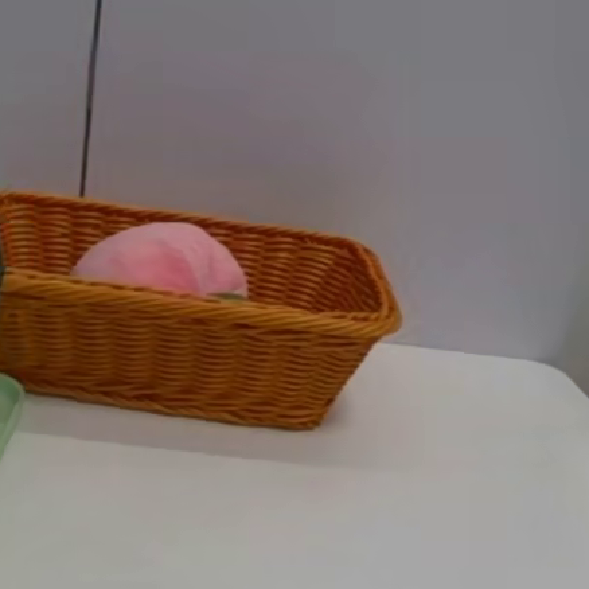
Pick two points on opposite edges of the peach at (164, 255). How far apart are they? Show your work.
Actual size ≈ 9.7 cm
Edge pixels: (94, 245), (241, 267)
Size in pixels = √((241 - 94)² + (267 - 245)²) = 149 px
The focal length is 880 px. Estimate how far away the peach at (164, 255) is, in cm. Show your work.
Distance from the camera = focal length · actual size / size in pixels = 880 · 9.7 / 149 = 57.3 cm
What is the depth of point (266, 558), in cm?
41.0
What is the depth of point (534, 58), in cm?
64.5
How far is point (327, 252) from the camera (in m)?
0.654
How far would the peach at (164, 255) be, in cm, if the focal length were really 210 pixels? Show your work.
Distance from the camera = focal length · actual size / size in pixels = 210 · 9.7 / 149 = 13.7 cm
